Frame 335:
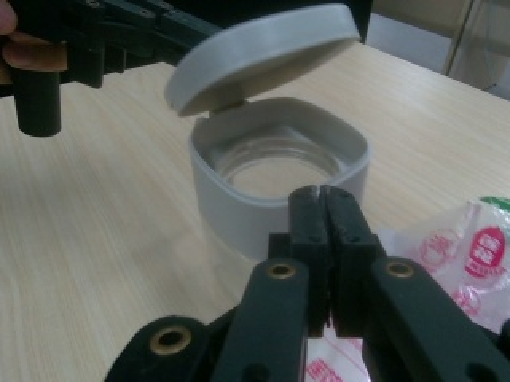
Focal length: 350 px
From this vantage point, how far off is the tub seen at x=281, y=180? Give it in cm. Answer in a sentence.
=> The distance from the camera to the tub seen at x=281, y=180 is 29.7 cm.
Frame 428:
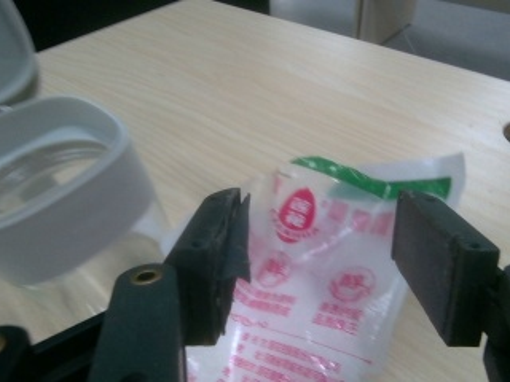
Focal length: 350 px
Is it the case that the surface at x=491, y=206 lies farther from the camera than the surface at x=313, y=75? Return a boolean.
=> False
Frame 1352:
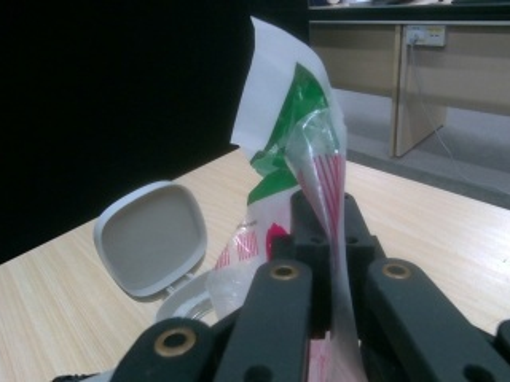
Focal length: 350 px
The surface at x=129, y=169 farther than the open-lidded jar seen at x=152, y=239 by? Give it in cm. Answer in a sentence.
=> In this image, the surface at x=129, y=169 is behind the open-lidded jar seen at x=152, y=239 by roughly 38.1 cm.
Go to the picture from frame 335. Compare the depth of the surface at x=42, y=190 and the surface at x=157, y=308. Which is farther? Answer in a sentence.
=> Of the surface at x=42, y=190 and the surface at x=157, y=308, the one with the larger depth is the surface at x=42, y=190.
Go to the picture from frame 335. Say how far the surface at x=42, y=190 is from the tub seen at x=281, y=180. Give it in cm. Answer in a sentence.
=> The distance separating the surface at x=42, y=190 and the tub seen at x=281, y=180 is roughly 19.6 cm.
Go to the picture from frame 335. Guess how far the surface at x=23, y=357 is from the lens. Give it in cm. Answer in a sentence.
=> Along the camera's viewing axis, the surface at x=23, y=357 is 19.5 cm out.
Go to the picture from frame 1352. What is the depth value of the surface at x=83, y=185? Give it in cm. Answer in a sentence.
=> The image puts the surface at x=83, y=185 at a depth of 59.2 cm.
